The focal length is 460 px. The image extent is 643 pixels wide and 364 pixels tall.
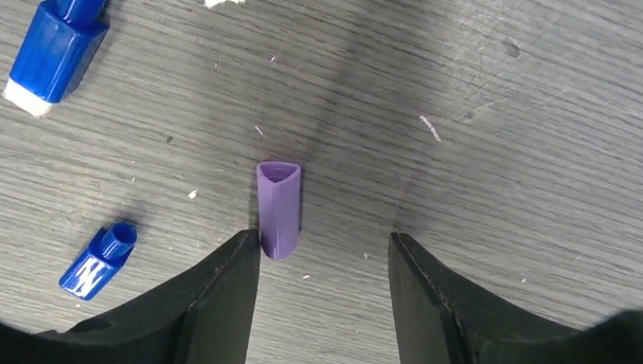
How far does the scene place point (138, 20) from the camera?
11.8cm

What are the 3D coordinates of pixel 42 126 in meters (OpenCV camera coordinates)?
(-0.082, -0.016, 0.136)

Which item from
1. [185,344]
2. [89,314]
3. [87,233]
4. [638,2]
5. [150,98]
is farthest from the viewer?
[89,314]

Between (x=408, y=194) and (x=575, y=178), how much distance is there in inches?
1.96

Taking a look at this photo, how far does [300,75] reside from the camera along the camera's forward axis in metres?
0.123

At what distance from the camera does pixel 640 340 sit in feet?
0.110

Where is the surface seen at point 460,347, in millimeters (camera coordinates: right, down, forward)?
(21, 25, 68)

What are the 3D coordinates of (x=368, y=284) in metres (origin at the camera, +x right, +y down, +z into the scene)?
(0.017, 0.037, 0.163)

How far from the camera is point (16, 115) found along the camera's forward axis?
5.31 inches

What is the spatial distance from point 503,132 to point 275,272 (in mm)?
89

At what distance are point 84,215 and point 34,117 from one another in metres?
0.036

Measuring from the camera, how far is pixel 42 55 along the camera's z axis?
11.2 cm

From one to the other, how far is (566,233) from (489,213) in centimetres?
2.7

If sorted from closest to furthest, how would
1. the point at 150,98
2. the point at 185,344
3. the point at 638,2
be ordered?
the point at 185,344
the point at 638,2
the point at 150,98

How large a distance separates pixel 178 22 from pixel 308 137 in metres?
0.046

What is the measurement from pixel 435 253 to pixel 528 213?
0.032m

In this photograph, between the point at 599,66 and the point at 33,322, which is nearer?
the point at 599,66

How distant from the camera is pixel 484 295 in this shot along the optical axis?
9.1 centimetres

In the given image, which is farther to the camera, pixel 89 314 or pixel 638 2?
pixel 89 314

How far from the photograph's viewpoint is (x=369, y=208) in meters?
0.145

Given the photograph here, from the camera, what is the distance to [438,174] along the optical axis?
0.137 metres

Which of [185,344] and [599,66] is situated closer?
[185,344]

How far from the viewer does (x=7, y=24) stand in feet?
0.395
